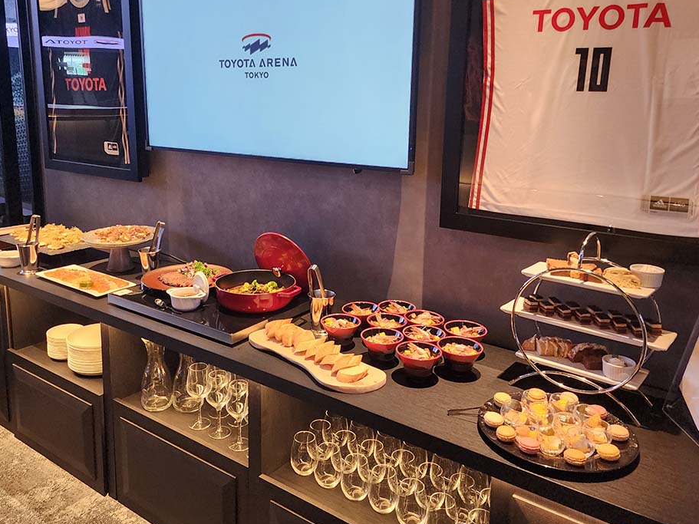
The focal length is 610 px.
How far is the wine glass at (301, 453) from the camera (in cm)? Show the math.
Edge pixels: (303, 430), (303, 476)
Physical size ≈ 13.4 cm
Size in the image = 476 − 430 = 46 px
Depth = focal length × physical size / size in the image = 610 × 13.4 / 46 = 177.7 cm
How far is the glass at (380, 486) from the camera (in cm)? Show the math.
Edge pixels: (382, 464), (382, 514)
Physical size ≈ 13.0 cm
Size in the image = 514 − 464 = 50 px
Depth = focal length × physical size / size in the image = 610 × 13.0 / 50 = 158.6 cm
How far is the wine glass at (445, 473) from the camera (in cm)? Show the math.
Edge pixels: (444, 457), (444, 492)
Physical size ≈ 9.4 cm
Size in the image = 492 − 457 = 35 px
Depth = focal length × physical size / size in the image = 610 × 9.4 / 35 = 163.8 cm
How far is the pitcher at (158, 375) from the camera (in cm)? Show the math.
Edge pixels: (156, 343), (156, 412)
Physical size ≈ 23.7 cm
Size in the image = 412 − 343 = 69 px
Depth = focal length × physical size / size in the image = 610 × 23.7 / 69 = 209.5 cm
